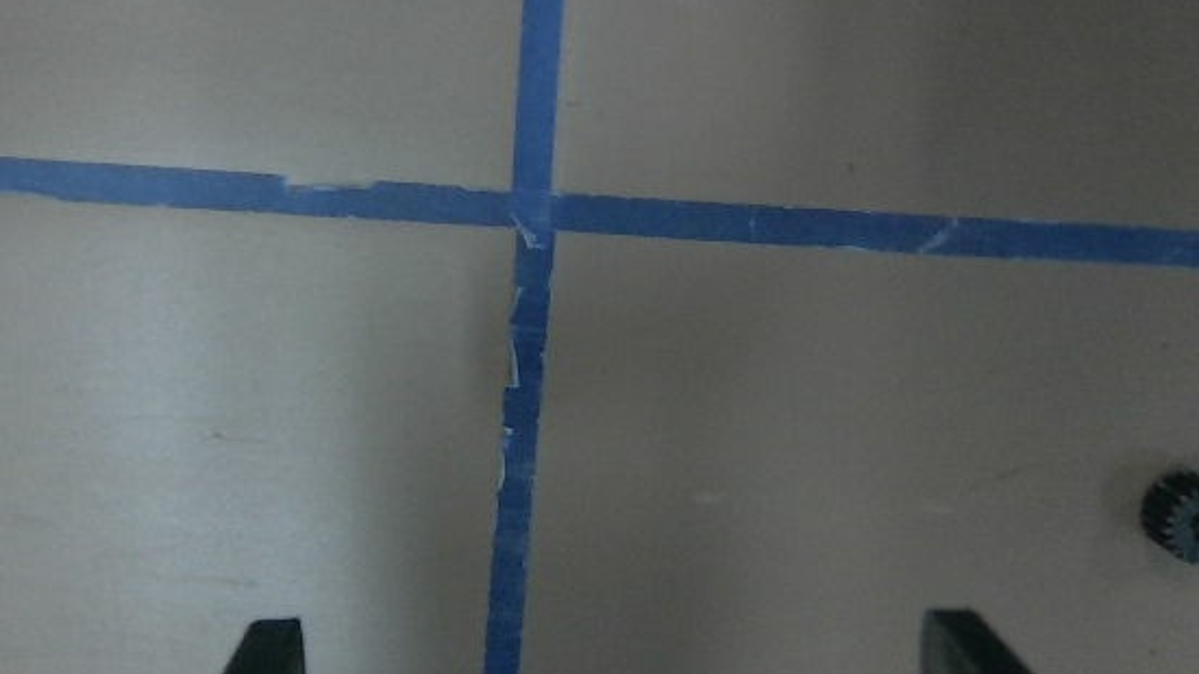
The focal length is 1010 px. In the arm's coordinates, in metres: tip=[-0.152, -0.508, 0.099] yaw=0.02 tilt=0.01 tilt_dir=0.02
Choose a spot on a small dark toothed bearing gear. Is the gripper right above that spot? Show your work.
Small dark toothed bearing gear: pixel (1182, 498)
Spot straight below the gripper: (573, 446)
Error right in the image ≈ 0.160 m
Error up in the image ≈ -0.016 m
Image right, in the arm's axes = (cos(yaw), sin(yaw)) = (cos(0.02), sin(0.02)) = (1.000, 0.020)
Image up, in the arm's axes = (-sin(yaw), cos(yaw)) = (-0.020, 1.000)
Move = error right × image right + error up × image up = 0.160 × (1.000, 0.020) + (-0.016) × (-0.020, 1.000) = (0.160, -0.013) m
New position = tip + move = (-0.152, -0.508) + (0.160, -0.013) = (0.008, -0.521) m
Distance to move = √(0.160² + (-0.013)²) = 0.161 m
Lined up (within 0.02 m)? 0.161 ≥ 0.02, so no
